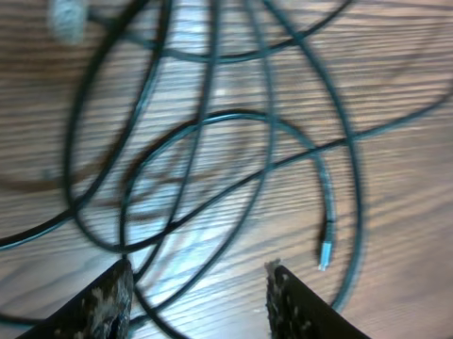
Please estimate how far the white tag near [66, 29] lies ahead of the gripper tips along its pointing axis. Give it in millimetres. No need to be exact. 50 mm
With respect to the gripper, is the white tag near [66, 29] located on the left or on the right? Left
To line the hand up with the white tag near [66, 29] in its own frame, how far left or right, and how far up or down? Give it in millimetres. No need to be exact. Left 49 mm, up 70 mm
